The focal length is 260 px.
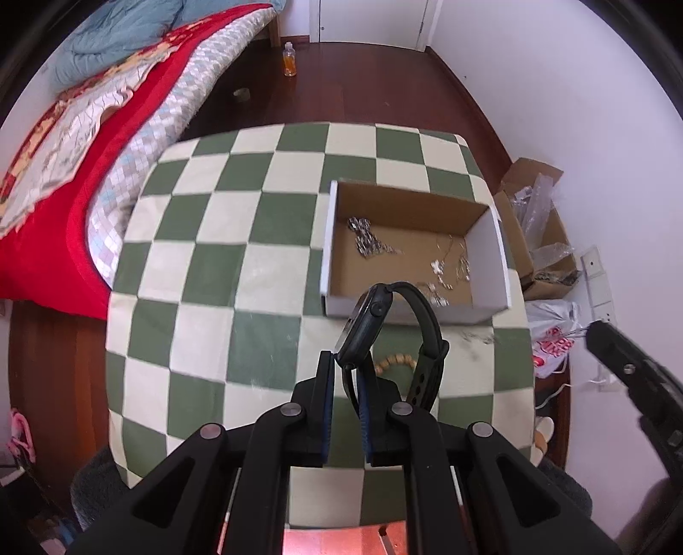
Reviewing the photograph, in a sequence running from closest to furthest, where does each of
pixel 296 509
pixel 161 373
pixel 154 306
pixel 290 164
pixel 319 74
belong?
pixel 296 509
pixel 161 373
pixel 154 306
pixel 290 164
pixel 319 74

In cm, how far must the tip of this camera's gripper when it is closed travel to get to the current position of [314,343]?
13.8

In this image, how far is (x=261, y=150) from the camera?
34.4cm

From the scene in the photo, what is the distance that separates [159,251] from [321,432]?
333 mm

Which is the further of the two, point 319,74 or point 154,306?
point 319,74

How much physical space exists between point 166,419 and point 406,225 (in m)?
0.368

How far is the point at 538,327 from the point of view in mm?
585

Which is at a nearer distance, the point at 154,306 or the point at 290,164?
the point at 154,306

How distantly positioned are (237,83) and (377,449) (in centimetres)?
175.7

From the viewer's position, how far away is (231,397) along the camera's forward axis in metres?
0.239

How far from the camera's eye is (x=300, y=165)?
33.6 centimetres

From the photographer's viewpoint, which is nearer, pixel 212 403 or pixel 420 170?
pixel 212 403

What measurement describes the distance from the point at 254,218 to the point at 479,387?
33.7 centimetres

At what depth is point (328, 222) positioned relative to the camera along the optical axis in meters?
0.227

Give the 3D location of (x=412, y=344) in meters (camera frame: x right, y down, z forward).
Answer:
(0.073, 0.059, 0.268)

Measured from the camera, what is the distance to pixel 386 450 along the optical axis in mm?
64

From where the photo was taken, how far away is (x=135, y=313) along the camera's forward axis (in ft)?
0.839

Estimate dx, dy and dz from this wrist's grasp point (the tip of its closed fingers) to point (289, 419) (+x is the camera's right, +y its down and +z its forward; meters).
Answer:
(-0.016, 0.005, -0.059)

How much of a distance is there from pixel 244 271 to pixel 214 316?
6.2 centimetres

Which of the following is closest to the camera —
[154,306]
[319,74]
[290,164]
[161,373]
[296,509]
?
[296,509]

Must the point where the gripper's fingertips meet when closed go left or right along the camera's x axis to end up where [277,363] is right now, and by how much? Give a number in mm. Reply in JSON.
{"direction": "left", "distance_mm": 67}

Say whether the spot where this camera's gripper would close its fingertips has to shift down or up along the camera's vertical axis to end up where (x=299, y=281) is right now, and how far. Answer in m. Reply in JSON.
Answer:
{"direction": "up", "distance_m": 0.043}

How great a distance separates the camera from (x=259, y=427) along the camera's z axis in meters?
0.066

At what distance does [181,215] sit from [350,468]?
376 mm

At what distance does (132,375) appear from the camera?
0.231m

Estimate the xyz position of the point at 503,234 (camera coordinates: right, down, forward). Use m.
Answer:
(0.235, -0.081, 0.327)

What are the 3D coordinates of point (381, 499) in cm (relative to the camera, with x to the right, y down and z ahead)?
(4.1, 22.5, 21.2)
